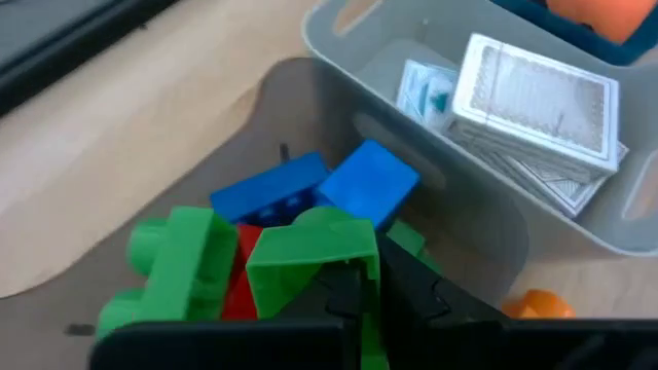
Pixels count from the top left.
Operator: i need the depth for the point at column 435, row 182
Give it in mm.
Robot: 171 mm.
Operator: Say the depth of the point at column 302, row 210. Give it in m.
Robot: 0.186 m.
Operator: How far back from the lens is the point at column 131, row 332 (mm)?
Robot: 35 mm.
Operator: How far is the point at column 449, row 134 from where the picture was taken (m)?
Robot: 0.191 m.
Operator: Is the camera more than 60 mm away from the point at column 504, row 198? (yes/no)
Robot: Yes.
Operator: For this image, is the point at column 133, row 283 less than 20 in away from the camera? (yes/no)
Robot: Yes.
